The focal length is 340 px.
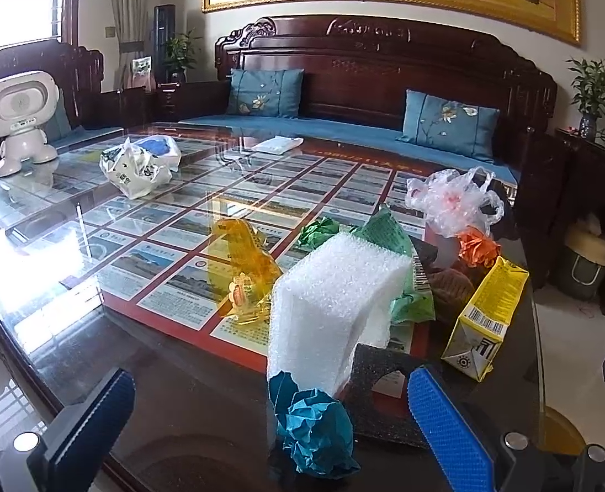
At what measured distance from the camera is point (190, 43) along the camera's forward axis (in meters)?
2.120

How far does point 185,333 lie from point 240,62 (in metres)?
2.259

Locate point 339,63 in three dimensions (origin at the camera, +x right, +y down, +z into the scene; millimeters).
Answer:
(235, -1069, 1779)

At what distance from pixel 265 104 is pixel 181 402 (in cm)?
198.7

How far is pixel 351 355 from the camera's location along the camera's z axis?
18.4 cm

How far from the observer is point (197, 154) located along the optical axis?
766mm

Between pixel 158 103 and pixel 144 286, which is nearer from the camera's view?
pixel 144 286

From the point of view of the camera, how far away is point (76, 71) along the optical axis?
5.382 feet

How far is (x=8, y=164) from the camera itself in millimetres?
684

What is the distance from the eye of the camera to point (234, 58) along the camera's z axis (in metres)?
2.059

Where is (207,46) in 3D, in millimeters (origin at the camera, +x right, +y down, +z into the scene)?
(-658, -1496, 2142)

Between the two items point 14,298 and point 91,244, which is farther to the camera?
point 91,244

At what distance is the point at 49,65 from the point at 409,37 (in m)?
2.125

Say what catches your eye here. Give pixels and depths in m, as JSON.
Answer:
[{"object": "table", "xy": [171, 437], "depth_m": 0.173}, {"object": "white foam block", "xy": [337, 310], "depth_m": 0.163}, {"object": "teal paper ball", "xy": [314, 431], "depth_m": 0.138}]

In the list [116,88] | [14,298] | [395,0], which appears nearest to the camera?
[14,298]

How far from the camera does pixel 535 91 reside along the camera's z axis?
133.2cm

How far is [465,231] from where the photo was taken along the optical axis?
0.383 metres

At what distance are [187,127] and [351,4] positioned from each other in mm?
1350
